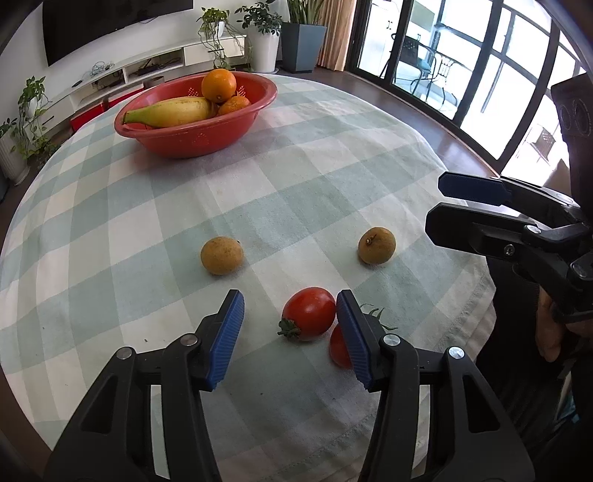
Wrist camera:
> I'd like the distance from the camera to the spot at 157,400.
roughly 9.6 cm
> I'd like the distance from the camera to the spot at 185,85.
roughly 25.8 cm
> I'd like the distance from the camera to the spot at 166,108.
roughly 15.4 cm
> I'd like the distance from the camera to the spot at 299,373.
roughly 11.8 cm
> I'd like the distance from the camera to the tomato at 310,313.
roughly 11.5 cm
